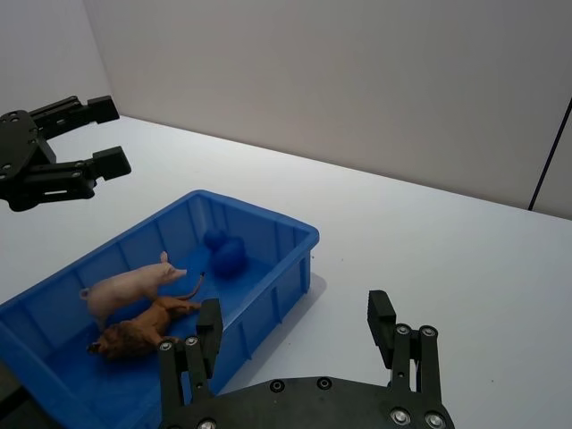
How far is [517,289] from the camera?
0.361 metres

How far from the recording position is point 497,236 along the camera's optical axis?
0.432 metres

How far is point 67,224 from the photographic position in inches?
20.60

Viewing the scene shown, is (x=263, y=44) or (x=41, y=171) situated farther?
(x=263, y=44)

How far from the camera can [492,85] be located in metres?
0.431

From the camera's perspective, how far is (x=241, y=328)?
0.284m

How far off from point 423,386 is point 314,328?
22.3 cm

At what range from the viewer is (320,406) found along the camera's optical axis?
10.5 centimetres

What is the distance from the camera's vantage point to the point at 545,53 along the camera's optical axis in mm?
387

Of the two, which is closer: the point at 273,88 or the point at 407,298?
the point at 407,298

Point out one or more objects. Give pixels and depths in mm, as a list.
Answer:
- lion (134, 332): 304 mm
- pig (132, 283): 337 mm

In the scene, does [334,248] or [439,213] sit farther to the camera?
[439,213]

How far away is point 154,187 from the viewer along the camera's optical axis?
0.600 meters

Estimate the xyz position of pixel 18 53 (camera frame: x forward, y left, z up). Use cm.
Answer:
(74.0, 56.4, 34.3)

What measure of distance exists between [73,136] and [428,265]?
825mm

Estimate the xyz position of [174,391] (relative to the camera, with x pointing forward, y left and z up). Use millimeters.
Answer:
(125, 39, -63)

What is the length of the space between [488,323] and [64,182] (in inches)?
14.49

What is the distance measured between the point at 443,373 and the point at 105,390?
0.940 feet
